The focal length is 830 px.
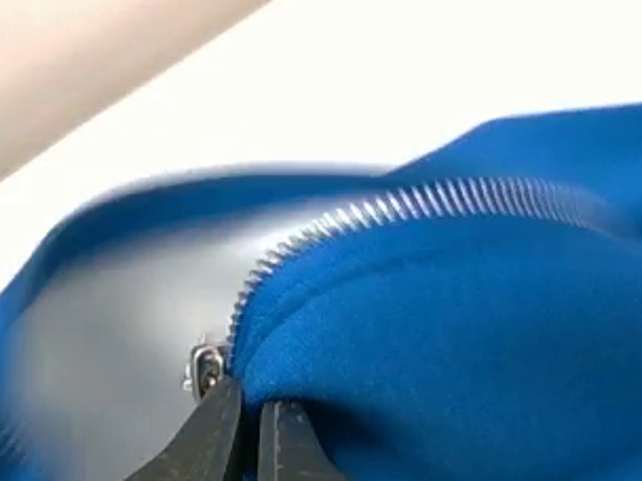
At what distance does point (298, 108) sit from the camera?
0.54m

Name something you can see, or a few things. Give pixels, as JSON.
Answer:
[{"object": "jacket", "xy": [605, 368]}, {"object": "zipper", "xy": [438, 205]}]

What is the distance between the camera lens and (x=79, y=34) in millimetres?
612

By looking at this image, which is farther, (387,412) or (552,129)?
(552,129)

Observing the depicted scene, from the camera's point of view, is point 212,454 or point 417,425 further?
point 417,425

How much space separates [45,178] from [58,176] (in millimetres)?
10

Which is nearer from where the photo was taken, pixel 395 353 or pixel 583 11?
pixel 395 353

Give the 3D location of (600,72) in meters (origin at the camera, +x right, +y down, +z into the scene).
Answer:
(0.159, -0.095, 0.486)

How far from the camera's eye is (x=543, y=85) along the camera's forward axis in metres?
0.49

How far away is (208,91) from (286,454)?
1.644ft

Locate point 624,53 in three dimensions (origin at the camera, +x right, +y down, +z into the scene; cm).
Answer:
(17.3, -10.7, 49.0)

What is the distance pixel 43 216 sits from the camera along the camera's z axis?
544 mm

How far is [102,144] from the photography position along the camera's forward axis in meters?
0.58

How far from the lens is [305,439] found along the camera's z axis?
0.11 metres

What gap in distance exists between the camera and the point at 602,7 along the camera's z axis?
52.2 cm

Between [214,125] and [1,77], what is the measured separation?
6.69 inches

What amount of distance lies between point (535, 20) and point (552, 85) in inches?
2.58

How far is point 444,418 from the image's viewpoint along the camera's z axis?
6.06 inches
